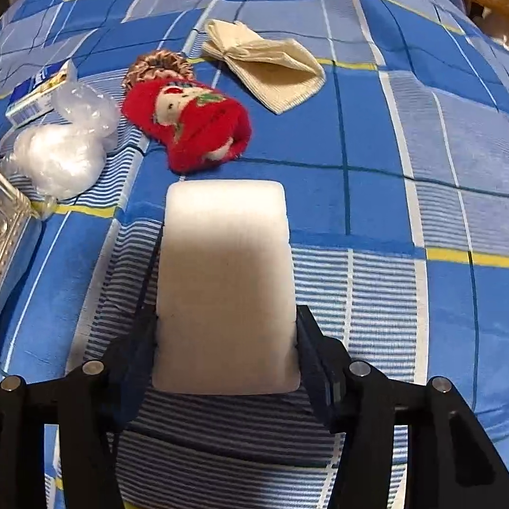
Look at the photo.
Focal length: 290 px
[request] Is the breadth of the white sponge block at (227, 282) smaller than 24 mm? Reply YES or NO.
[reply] NO
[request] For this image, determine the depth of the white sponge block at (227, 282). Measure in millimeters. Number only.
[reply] 115
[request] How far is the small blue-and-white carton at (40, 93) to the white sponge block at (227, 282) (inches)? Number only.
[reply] 9.6
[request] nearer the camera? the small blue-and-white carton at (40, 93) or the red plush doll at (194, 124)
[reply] red plush doll
